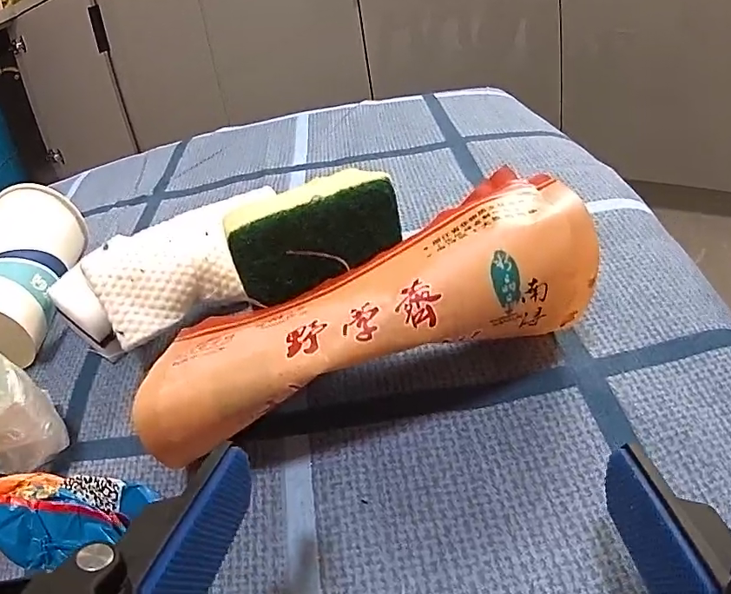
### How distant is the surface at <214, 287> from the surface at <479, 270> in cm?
Approximately 12.7 centimeters.

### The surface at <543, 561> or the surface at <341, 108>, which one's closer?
The surface at <543, 561>.

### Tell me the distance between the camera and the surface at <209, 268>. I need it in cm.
Approximately 23.0 centimeters.

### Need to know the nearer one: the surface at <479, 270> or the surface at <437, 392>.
The surface at <479, 270>.

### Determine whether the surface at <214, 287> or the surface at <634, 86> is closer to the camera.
The surface at <214, 287>.

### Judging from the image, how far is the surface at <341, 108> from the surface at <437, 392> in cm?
Approximately 30.6 centimeters.

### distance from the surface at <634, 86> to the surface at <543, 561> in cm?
Approximately 106.3 centimeters.

